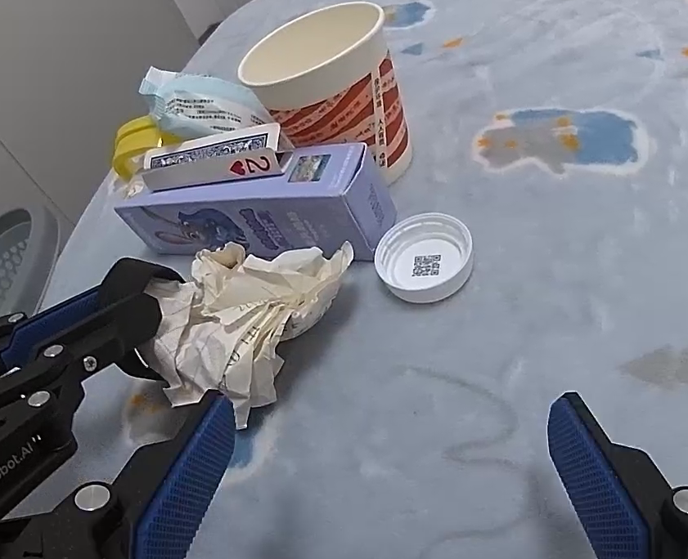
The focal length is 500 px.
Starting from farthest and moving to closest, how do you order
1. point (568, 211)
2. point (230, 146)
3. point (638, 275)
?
point (230, 146), point (568, 211), point (638, 275)

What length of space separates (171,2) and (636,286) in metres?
1.055

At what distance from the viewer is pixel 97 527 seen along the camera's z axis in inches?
2.65

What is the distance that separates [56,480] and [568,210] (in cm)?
28.0

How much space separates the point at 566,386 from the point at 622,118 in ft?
0.493

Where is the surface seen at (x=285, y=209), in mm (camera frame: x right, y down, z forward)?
(-25, -29, 211)

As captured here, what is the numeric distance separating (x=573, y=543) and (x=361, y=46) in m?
0.196

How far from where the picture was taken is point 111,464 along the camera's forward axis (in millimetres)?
208

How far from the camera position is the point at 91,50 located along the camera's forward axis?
0.722m

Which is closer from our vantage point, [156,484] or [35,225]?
[156,484]

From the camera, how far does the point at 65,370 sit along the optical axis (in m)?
0.135

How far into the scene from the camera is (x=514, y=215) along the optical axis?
0.683 ft

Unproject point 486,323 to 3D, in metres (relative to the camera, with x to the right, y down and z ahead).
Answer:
(0.053, 0.017, 0.182)

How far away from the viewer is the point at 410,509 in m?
0.151

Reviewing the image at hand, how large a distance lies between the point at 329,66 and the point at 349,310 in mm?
101

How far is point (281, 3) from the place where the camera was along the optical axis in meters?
0.517

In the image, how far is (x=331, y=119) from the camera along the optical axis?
21.0cm

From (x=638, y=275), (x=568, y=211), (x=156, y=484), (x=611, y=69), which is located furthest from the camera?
(x=611, y=69)

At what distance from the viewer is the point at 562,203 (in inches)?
7.93

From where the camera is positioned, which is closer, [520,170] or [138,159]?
[520,170]

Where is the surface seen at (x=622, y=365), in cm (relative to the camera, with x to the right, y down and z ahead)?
(9.4, 3.0, 15.0)

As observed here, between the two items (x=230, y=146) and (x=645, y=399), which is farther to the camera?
(x=230, y=146)

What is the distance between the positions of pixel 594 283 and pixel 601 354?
0.030 m
